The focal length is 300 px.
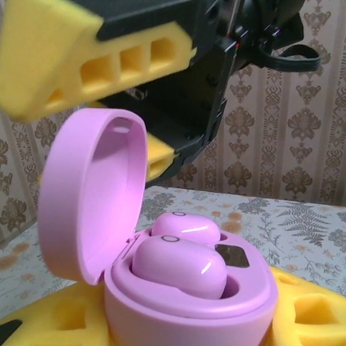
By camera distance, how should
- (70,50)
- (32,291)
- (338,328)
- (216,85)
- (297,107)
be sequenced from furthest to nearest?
(297,107) > (32,291) > (216,85) > (70,50) > (338,328)

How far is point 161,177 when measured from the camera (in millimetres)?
164

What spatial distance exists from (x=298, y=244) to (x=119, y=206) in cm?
49.2

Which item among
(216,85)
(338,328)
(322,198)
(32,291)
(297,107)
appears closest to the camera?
(338,328)

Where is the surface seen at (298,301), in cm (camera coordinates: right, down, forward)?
(2.9, 3.0, 6.6)

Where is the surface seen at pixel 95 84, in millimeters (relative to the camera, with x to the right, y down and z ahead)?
(-24, -28, 94)

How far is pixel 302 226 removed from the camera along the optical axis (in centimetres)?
55.7

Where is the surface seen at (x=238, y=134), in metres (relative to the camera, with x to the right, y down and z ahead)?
(0.154, -0.091, 0.697)

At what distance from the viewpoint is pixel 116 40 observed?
0.278 ft

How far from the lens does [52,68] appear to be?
0.267ft

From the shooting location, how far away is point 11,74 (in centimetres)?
8.7

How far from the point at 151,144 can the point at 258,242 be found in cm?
43.5

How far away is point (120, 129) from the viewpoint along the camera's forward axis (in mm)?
81

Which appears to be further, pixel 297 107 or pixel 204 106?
pixel 297 107

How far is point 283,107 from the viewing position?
0.637 metres

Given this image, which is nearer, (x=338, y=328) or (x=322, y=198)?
(x=338, y=328)

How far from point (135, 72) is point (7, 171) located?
601mm

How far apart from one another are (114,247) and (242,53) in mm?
121

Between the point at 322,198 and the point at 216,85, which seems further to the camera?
the point at 322,198

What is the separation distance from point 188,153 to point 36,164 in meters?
0.600

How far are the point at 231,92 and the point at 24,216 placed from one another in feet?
1.745

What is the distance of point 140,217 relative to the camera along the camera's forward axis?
626 mm

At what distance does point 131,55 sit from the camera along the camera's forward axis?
9.5 centimetres
